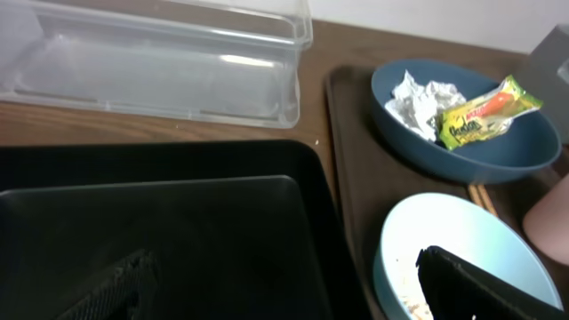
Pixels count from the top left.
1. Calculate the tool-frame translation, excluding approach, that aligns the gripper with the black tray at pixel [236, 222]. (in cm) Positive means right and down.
(-4.2, 8.2)
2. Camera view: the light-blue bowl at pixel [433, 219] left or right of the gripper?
right
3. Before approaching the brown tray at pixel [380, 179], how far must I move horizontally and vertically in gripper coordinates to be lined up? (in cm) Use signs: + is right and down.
(9.8, 7.8)
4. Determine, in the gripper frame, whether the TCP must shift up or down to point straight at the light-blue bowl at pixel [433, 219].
down
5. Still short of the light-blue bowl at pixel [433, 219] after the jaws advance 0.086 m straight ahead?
yep
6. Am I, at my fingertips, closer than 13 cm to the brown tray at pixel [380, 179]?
nope
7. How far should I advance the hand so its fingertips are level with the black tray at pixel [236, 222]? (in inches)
4.9
